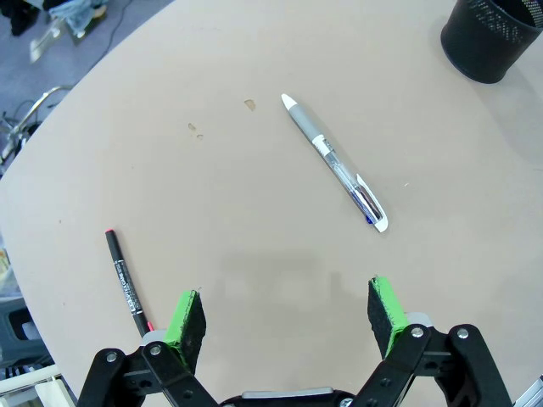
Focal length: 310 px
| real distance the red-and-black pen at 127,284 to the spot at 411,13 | 39.4 cm. |
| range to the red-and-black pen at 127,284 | 26.1 cm. |
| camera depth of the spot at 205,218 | 26.2 cm. |
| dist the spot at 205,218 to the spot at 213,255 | 3.3 cm. |
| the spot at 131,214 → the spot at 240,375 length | 18.1 cm. |
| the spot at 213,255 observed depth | 25.8 cm. |
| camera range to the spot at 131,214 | 27.6 cm. |
